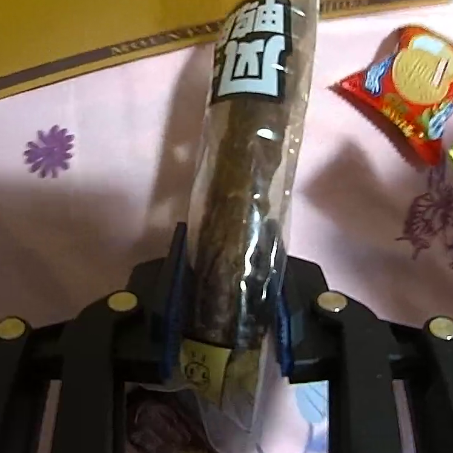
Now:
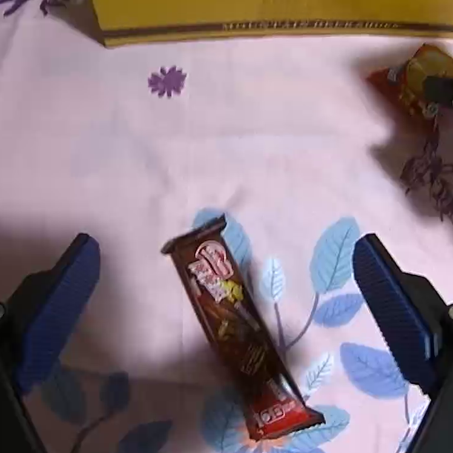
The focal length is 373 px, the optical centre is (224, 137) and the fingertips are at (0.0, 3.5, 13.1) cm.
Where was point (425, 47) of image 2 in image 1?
[410, 30]
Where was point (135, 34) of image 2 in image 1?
out of view
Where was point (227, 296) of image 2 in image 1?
out of view
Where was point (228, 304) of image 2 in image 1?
out of view
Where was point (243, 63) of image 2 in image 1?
[150, 102]
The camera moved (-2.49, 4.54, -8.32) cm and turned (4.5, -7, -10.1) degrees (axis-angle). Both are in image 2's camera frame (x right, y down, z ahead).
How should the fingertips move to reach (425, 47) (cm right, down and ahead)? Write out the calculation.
In image 1: (410, 30)
Lens distortion: too large to triangulate
Estimated depth ≈ 24.7 cm
Right of the camera ≈ 15.2 cm
Down from the camera ≈ -6.8 cm
Offset = (right, down, depth) - fingertips = (15.2, -6.8, 24.7) - (0.0, 3.5, 13.1) = (15.2, -10.3, 11.6) cm
Between the fingers? no
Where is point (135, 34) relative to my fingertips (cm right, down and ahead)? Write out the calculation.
In image 1: out of view, so can't triangulate
Estimated depth ≈ 26.1 cm
Right of the camera ≈ -6.5 cm
Down from the camera ≈ -7.6 cm
Offset = (right, down, depth) - fingertips = (-6.5, -7.6, 26.1) - (0.0, 3.5, 13.1) = (-6.5, -11.1, 13.0) cm
Between the fingers? no
